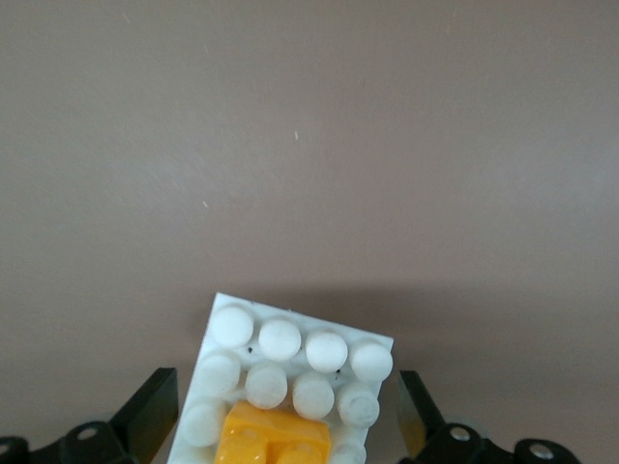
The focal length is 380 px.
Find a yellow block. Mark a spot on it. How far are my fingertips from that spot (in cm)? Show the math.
Where the fingertips would meet: at (288, 377), depth ≈ 16.4 cm
Yellow block: at (256, 435), depth ≈ 21.4 cm
Ahead = object depth - fingertip depth = 21.4 - 16.4 = 5.0 cm
Right of the fingertips ≈ -2.2 cm
Down from the fingertips ≈ 5.2 cm
Distance = √(ahead² + right² + down²) = √(5.0² + (-2.2)² + 5.2²) = 7.5 cm
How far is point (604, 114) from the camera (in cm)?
28.9
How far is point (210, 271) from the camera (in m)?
0.256
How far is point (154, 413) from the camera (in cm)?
12.9
